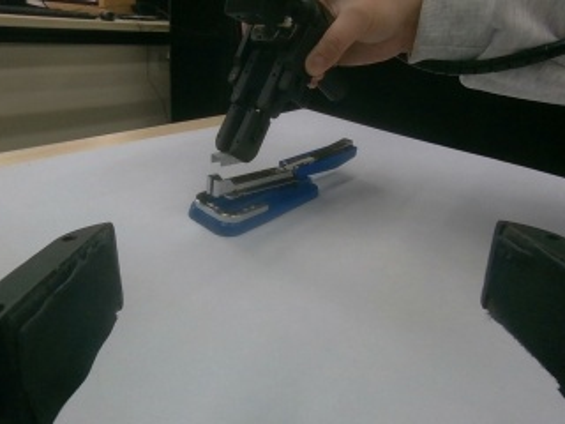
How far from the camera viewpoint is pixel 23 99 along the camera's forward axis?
1.292 meters

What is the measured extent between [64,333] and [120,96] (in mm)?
1678

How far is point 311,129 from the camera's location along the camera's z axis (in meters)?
0.627

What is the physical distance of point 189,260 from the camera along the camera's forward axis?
275 millimetres

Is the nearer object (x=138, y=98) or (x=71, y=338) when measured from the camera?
(x=71, y=338)

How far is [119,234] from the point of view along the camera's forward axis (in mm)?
291

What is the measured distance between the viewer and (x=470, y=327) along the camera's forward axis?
252mm

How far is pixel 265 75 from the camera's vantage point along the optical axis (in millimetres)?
321

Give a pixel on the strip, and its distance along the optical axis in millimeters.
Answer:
[225, 158], 312 millimeters

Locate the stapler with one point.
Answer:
[267,189]

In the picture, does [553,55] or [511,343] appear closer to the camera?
[511,343]

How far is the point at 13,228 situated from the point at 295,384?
0.782ft

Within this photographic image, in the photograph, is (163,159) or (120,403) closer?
(120,403)

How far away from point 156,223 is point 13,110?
133.3cm

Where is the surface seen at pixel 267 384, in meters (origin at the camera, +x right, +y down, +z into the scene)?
(-0.008, 0.087, 0.192)

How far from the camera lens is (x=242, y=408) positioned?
178 millimetres

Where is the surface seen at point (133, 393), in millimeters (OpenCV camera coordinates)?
(-71, 86, 176)

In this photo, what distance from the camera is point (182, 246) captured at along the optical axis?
28.9cm

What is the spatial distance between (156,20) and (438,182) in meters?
1.474
